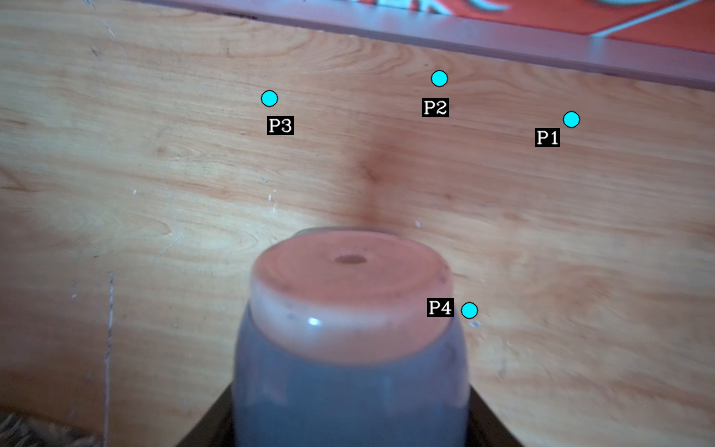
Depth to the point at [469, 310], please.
171 mm

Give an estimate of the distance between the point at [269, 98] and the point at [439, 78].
124 mm

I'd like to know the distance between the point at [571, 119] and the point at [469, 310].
146 mm

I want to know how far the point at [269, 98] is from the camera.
182 mm

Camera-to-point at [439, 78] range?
181 mm

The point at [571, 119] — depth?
177 mm

